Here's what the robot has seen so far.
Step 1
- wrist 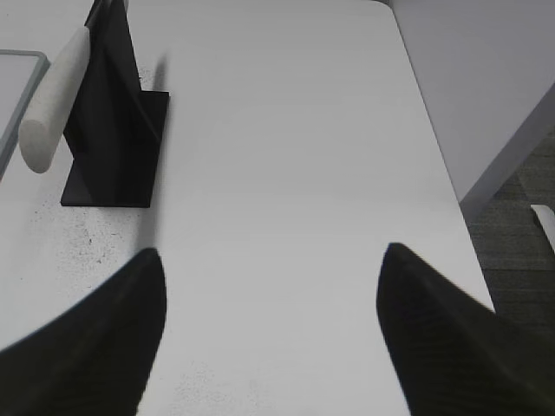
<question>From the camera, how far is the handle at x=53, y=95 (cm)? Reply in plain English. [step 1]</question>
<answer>Measured from the camera, the handle at x=53, y=95 is 26.6 cm away.</answer>
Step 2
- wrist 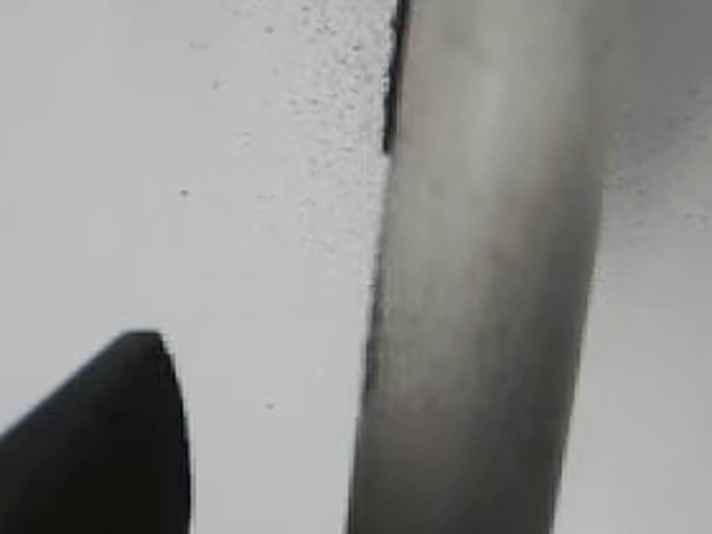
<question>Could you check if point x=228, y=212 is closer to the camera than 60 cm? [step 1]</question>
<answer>Yes.</answer>
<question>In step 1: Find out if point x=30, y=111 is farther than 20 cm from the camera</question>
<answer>Yes.</answer>
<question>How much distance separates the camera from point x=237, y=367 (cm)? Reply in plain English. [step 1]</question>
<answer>The distance from the camera to point x=237, y=367 is 32.1 cm.</answer>
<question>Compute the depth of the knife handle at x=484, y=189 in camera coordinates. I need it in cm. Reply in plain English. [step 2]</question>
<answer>From where the picture was taken, the knife handle at x=484, y=189 is about 9.8 cm away.</answer>
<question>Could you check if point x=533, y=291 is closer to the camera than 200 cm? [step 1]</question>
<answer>Yes.</answer>
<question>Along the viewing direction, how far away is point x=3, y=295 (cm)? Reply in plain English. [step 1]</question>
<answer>From the lens, point x=3, y=295 is about 33.6 cm away.</answer>
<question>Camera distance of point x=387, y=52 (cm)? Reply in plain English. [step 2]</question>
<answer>Relative to the camera, point x=387, y=52 sits at a depth of 24.8 cm.</answer>
